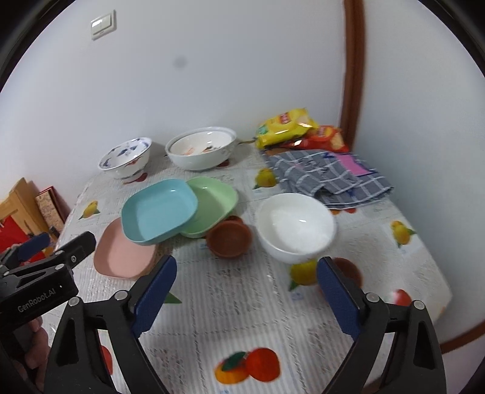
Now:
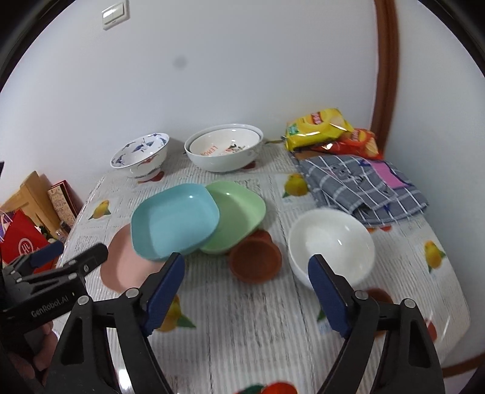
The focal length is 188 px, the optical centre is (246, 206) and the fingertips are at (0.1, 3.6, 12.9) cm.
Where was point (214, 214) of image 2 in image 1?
[193, 204]
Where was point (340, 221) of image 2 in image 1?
[302, 203]
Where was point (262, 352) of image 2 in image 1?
[242, 321]
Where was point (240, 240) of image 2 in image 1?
[215, 224]
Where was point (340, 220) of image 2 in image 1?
[302, 202]
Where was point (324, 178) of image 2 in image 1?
[289, 169]
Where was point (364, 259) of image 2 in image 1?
[325, 234]
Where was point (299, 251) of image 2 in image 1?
[268, 230]
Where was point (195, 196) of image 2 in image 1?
[176, 190]
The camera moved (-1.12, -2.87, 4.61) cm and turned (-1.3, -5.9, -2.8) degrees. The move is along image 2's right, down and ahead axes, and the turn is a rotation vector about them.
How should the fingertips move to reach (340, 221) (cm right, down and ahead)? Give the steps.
In image 1: (302, 203)
Lens distortion: too large to triangulate
Depth ≈ 25.2 cm
Right of the camera ≈ 13.9 cm
Down from the camera ≈ 2.1 cm
From the fingertips = (right, down, depth) - fingertips = (13.9, 2.1, 25.2) - (0.1, 3.6, 12.9) = (13.8, -1.5, 12.3) cm
Between the fingers? no
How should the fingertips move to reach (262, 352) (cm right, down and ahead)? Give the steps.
In image 1: (242, 321)
Lens distortion: too large to triangulate
Depth ≈ 17.7 cm
Right of the camera ≈ 2.0 cm
Down from the camera ≈ 17.9 cm
From the fingertips = (right, down, depth) - fingertips = (2.0, 17.9, 17.7) - (0.1, 3.6, 12.9) = (1.9, 14.3, 4.8) cm
Between the fingers? no
